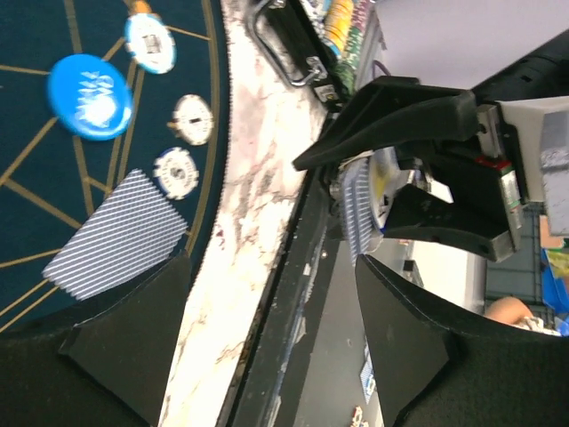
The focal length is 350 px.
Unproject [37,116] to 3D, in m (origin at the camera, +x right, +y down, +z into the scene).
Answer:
(-0.137, -0.055, 0.189)

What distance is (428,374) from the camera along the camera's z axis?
7.5 centimetres

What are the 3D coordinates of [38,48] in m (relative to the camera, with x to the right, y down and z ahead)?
(-0.136, -0.093, 0.189)

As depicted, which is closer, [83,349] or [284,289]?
[83,349]

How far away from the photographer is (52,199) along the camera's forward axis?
196 mm

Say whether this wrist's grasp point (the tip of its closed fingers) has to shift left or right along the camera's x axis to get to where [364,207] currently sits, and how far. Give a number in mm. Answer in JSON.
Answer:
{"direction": "right", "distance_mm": 56}

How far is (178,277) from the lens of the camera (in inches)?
5.24

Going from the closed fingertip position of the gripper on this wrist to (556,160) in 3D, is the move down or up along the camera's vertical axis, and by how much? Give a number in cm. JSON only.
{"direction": "up", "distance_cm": 4.1}

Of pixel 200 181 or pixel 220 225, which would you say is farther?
pixel 220 225

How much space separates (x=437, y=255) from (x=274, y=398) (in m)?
1.000

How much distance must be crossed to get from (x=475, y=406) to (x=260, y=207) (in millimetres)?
323

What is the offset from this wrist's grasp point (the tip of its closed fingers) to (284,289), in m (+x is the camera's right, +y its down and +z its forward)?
(0.003, 0.068, 0.272)

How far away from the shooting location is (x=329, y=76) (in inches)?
17.11

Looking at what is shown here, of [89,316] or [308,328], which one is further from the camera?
[308,328]

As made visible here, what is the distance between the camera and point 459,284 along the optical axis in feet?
5.371

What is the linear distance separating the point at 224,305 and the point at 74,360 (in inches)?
10.50

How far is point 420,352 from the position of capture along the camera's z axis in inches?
3.11

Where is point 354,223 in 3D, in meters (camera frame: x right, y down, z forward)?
(0.041, 0.004, 0.213)

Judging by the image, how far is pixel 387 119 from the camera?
0.639 feet

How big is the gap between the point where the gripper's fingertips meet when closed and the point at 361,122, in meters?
0.126

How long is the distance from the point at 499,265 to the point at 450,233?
2367 millimetres

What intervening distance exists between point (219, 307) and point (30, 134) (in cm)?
20.2

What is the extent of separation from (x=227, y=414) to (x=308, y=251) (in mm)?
216

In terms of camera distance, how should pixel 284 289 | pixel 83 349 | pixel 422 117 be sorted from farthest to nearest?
pixel 284 289 → pixel 422 117 → pixel 83 349

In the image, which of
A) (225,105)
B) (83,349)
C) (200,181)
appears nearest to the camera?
(83,349)

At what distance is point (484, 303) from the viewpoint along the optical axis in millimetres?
2155

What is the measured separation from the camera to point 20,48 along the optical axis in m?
0.182
